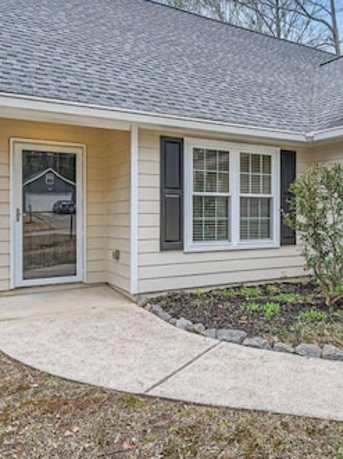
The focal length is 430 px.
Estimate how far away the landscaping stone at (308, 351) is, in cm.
393.1
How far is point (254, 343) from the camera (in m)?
4.129
